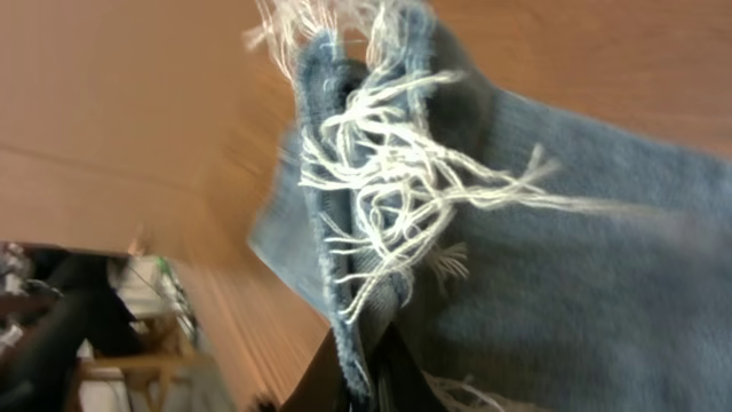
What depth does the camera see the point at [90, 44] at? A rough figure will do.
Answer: About 52 centimetres.
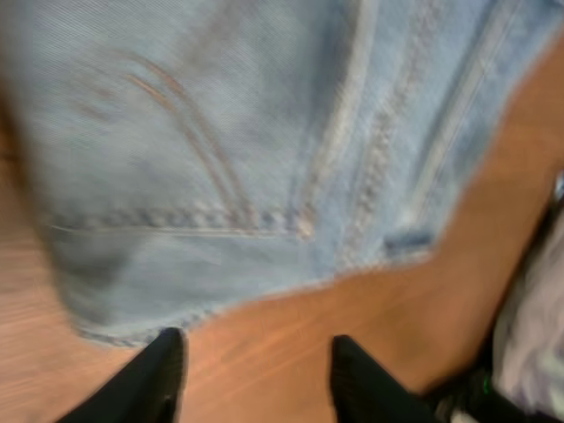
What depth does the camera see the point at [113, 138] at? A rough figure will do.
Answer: About 15 centimetres.
